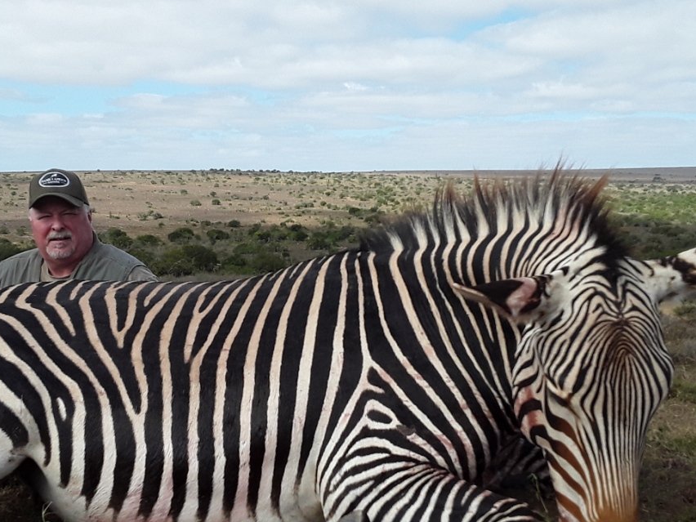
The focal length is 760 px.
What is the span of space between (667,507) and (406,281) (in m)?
1.88

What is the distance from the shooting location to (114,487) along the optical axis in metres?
3.71

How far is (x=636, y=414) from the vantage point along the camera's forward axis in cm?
312

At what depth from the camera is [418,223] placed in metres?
4.39

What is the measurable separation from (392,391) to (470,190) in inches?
55.4

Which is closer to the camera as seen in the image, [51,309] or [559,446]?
[559,446]

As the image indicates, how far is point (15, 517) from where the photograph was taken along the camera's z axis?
406cm

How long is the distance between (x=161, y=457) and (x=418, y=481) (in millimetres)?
1258

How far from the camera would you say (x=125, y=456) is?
3.70 m

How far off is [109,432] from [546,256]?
91.0 inches

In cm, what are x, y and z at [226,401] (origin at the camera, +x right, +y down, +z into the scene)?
(-61, 70, 375)

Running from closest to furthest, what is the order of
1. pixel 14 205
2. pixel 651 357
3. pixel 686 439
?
pixel 651 357 < pixel 686 439 < pixel 14 205

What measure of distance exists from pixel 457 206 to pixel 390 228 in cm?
40

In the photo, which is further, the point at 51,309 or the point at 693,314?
the point at 693,314

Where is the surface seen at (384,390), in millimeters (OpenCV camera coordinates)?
(168, 618, 3672)

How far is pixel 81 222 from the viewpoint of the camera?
225 inches

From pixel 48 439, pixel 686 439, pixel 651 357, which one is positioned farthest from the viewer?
pixel 686 439

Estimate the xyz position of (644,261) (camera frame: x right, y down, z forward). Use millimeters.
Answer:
(1341, 0, 3620)

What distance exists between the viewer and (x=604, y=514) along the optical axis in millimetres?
3080

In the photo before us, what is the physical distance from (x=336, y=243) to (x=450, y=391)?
83.1 feet

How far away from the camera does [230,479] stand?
3675 mm

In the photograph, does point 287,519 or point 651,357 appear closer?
point 651,357

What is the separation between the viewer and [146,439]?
12.2 feet
